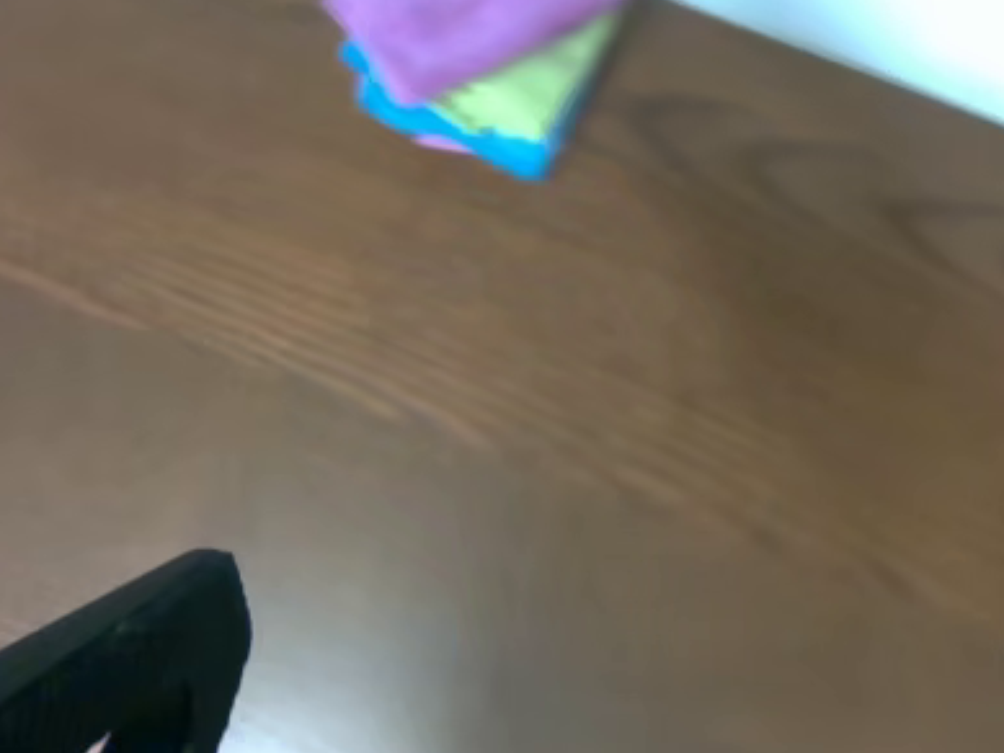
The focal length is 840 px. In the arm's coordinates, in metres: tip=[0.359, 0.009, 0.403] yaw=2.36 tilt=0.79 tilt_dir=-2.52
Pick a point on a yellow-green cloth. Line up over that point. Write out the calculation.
Yellow-green cloth: pixel (517, 101)
Where the gripper would land: (497, 583)
Offset right in the picture ≈ -0.005 m (as if seen from straight overhead; perspective puts the point's pixel right of the landing spot)
Offset up in the picture ≈ 0.277 m
Picture right, in the arm's axes = (cos(yaw), sin(yaw)) = (cos(2.36), sin(2.36)) = (-0.710, 0.704)
Picture up, in the arm's axes = (-sin(yaw), cos(yaw)) = (-0.704, -0.710)
Move = offset right · picture right + offset up · picture up = -0.005 · (-0.710, 0.704) + 0.277 · (-0.704, -0.710) = (-0.191, -0.200) m
Goal = tip + move = (0.359, 0.009) + (-0.191, -0.200) = (0.168, -0.191) m
Distance to move = √((-0.191)² + (-0.200)²) = 0.277 m
Lined up already (within 0.02 m)? 0.277 ≥ 0.02, so no
